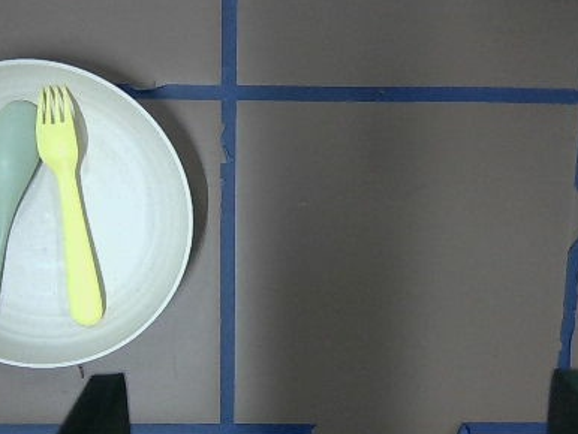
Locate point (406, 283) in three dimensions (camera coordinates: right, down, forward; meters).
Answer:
(0.081, 0.046, 0.486)

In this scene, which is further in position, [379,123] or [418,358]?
[418,358]

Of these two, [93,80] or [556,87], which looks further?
[556,87]

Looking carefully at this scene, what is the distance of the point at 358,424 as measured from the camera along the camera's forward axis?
0.503 metres

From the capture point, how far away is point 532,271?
0.487 m

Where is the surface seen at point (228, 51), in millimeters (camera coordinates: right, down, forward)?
(-39, -107, 454)

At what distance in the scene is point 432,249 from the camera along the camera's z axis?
48.2 centimetres

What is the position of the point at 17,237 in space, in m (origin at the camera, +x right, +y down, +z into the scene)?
(-0.182, 0.014, 0.469)

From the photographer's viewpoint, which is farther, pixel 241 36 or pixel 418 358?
pixel 418 358

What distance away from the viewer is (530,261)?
0.485 meters

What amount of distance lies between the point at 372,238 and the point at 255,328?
0.336 ft

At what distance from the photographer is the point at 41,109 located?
442mm

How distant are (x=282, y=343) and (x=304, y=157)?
131 mm

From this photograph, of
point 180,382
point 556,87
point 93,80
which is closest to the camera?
point 93,80

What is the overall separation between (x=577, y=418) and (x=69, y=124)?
0.380 meters

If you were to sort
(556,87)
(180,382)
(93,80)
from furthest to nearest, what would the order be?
(180,382)
(556,87)
(93,80)

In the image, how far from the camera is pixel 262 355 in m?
0.492

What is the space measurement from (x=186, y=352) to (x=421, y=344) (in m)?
0.165

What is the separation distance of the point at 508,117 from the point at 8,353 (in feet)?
1.209

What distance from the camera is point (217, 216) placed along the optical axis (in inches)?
18.66

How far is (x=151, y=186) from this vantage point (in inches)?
18.28

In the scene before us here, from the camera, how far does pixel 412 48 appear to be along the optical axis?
1.499 ft

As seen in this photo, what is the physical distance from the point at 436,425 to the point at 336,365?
0.087m
